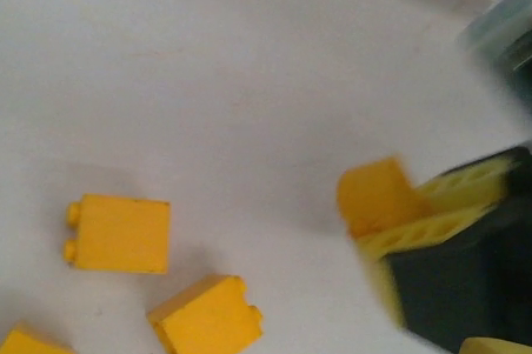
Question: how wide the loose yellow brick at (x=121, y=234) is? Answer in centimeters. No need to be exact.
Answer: Roughly 4 cm

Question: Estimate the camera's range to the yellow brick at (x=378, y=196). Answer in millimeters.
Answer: Roughly 199 mm

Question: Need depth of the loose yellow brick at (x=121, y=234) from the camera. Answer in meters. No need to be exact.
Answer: Roughly 0.19 m

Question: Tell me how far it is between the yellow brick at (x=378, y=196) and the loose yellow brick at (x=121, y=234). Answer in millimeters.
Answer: Roughly 111 mm

